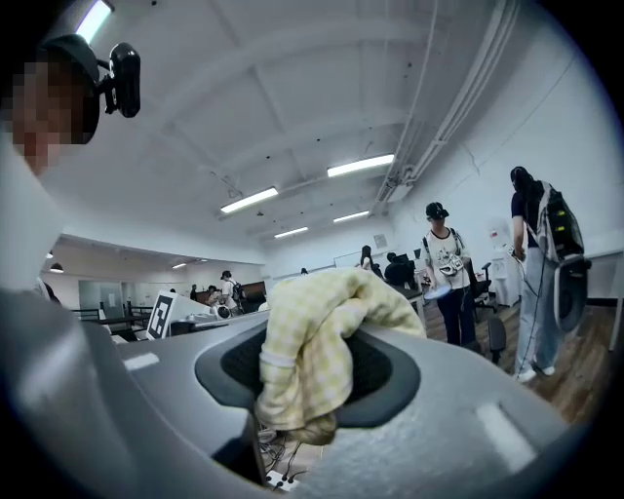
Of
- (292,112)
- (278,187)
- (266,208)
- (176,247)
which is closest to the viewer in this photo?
(292,112)

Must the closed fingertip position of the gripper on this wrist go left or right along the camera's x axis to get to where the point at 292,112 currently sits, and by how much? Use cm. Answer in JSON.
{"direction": "left", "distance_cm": 25.8}

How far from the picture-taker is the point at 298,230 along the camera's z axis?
508.4 centimetres

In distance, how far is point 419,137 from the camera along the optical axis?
209.1 centimetres

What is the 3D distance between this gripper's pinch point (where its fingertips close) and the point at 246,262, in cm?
521.7

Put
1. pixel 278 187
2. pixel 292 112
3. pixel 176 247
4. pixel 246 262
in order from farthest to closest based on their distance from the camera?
pixel 246 262 → pixel 278 187 → pixel 176 247 → pixel 292 112

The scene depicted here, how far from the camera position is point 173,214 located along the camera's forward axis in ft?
8.165

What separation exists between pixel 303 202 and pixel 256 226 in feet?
6.530

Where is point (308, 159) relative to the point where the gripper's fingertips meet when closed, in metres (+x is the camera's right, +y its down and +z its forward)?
(-0.001, -1.892, 2.737)

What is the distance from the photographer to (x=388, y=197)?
3.666 metres

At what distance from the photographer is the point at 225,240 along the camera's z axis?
406.3cm

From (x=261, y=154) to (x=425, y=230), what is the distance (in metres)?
4.211

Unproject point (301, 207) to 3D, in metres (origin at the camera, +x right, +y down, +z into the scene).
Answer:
(-0.225, -1.223, 4.483)

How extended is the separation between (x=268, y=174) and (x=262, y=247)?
3.250 metres

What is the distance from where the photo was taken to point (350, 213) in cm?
471.3

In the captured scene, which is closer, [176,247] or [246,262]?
[176,247]

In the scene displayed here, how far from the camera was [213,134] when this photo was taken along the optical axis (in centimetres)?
180.6

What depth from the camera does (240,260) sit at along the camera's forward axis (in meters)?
4.566

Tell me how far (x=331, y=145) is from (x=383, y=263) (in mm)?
4264

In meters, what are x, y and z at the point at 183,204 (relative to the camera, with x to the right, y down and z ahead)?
(-2.938, -0.993, 2.776)

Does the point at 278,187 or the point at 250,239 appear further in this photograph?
the point at 250,239

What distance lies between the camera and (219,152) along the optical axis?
216.2 cm

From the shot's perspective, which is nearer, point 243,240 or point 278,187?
point 278,187

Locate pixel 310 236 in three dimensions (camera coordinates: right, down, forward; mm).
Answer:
(57, -375, 5458)

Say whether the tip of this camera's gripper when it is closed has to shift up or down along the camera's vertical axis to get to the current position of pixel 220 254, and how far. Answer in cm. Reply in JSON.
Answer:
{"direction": "down", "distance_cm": 18.7}

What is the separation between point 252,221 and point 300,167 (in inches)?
100.18

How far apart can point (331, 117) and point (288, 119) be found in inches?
28.20
